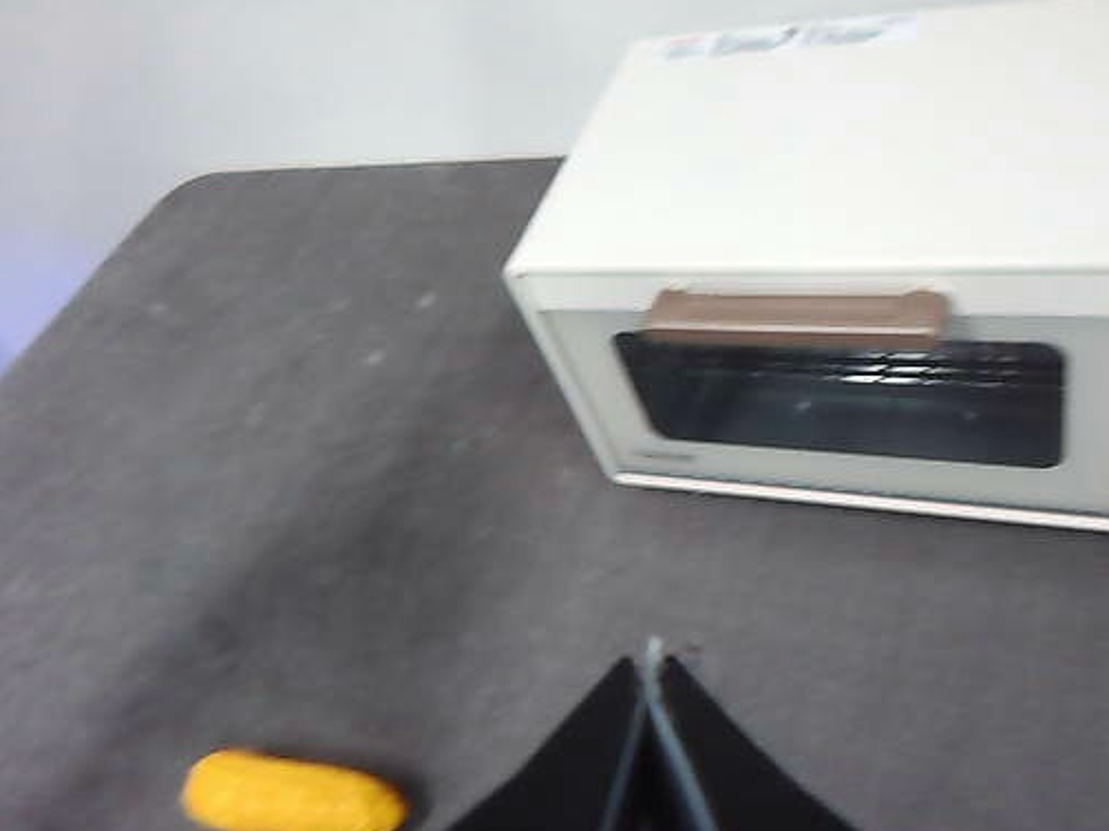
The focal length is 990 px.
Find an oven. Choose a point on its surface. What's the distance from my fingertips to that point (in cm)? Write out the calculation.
Where the fingertips would meet: at (650, 680), depth ≈ 13.4 cm
Oven: at (933, 259), depth ≈ 41.4 cm
Forward = object depth - fingertip depth = 41.4 - 13.4 = 28.0 cm
Right of the fingertips ≈ 11.7 cm
Down from the fingertips ≈ -12.0 cm
Distance = √(forward² + right² + down²) = √(28.0² + 11.7² + (-12.0)²) = 32.6 cm
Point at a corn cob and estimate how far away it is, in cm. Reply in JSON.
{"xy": [292, 796], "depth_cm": 52.9}
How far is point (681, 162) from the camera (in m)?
0.51
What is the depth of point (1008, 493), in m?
0.52
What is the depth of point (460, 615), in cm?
62.5
